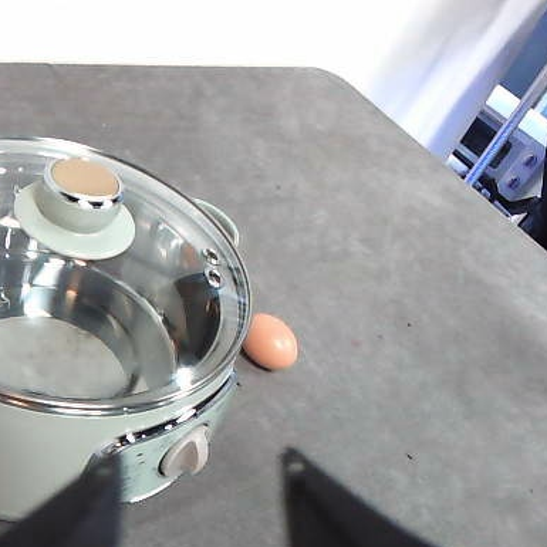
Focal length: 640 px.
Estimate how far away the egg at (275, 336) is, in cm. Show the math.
True size ≈ 4.6 cm
Edge pixels: (263, 367), (282, 319)
Size in pixels = √((282 − 263)² + (367 − 319)²) = 52 px
Distance from the camera = focal length × true size ÷ size in pixels = 640 × 4.6 ÷ 52 = 56.6 cm
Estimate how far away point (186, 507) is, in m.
0.460
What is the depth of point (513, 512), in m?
0.558
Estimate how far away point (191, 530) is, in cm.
44.9
